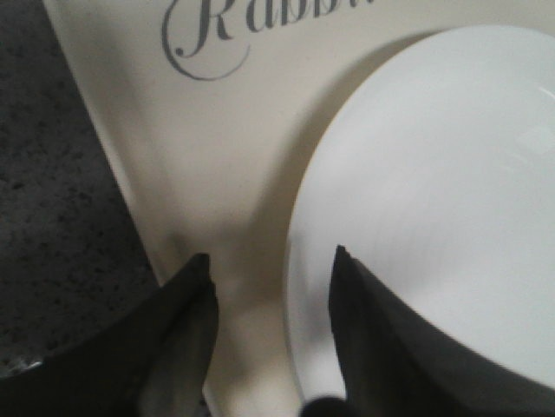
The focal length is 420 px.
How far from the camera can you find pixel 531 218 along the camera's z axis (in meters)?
0.178

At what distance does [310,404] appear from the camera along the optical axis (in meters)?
0.060

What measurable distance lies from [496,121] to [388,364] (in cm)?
12.8

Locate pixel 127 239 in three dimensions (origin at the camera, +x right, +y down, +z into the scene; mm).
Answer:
(-47, 16, 133)

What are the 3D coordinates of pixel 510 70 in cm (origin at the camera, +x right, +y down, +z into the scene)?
(9.1, -4.6, 16.9)

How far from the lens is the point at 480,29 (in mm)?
151

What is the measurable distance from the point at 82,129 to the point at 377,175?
0.327 feet

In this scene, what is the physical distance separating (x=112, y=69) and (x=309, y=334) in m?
0.106

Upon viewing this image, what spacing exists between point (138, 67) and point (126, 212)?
4.6 cm

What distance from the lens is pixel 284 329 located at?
145 mm

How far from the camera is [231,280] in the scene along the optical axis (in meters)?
0.140

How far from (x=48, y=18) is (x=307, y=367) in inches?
5.28

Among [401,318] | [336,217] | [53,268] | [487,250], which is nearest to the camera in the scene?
[401,318]

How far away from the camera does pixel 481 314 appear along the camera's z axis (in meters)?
0.168

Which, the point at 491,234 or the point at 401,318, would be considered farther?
the point at 491,234

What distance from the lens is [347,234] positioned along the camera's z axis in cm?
15.1

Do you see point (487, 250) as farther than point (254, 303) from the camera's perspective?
Yes

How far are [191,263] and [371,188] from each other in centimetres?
7.3

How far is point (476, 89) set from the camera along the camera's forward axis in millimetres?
167

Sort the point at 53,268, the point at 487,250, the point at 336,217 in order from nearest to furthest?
the point at 53,268 → the point at 336,217 → the point at 487,250

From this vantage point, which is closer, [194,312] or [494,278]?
[194,312]

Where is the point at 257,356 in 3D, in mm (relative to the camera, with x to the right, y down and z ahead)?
(-7, 56, 142)

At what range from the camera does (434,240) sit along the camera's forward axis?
16.3 centimetres
